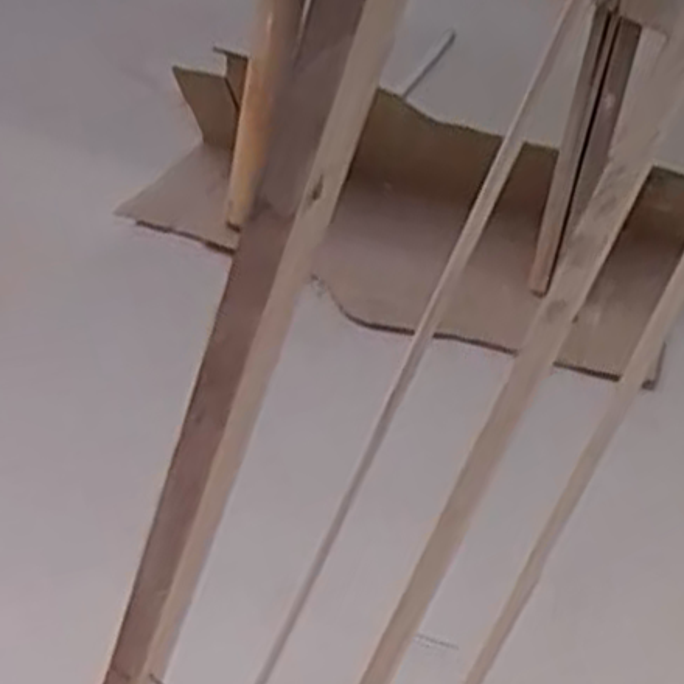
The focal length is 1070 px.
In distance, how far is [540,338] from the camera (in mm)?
338

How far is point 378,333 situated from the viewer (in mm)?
1451

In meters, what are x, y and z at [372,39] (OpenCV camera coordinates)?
(0.005, -0.051, 0.193)

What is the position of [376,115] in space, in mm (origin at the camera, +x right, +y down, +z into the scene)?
(47, -312, 1557)

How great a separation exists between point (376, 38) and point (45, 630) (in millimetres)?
1054

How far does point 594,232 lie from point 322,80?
145 mm

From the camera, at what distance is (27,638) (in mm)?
1118

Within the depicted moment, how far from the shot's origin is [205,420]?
22.9 cm

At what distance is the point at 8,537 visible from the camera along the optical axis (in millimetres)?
1180

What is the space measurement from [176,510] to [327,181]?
0.280ft

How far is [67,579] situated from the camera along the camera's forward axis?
1.16m

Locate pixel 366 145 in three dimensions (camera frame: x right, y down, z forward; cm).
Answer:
(3.2, -27.8, 159.0)

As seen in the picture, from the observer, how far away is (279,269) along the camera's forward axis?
0.21 meters

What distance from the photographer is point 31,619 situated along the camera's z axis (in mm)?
1120

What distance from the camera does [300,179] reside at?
0.20 m
